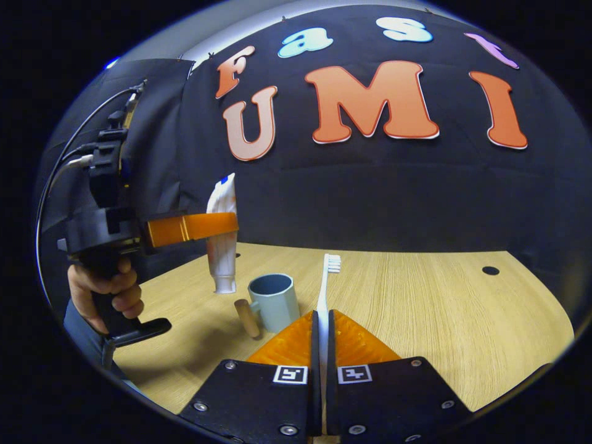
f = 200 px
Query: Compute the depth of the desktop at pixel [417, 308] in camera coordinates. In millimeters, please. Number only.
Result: 274
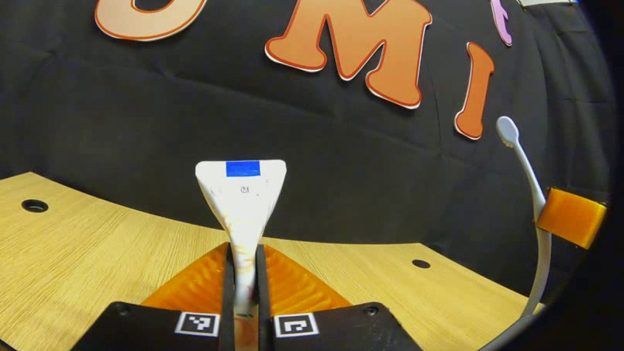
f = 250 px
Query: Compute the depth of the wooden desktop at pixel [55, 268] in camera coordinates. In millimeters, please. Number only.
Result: 172
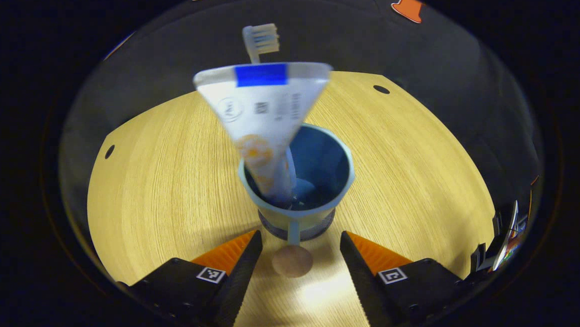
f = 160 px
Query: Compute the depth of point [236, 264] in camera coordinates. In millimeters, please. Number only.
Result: 88
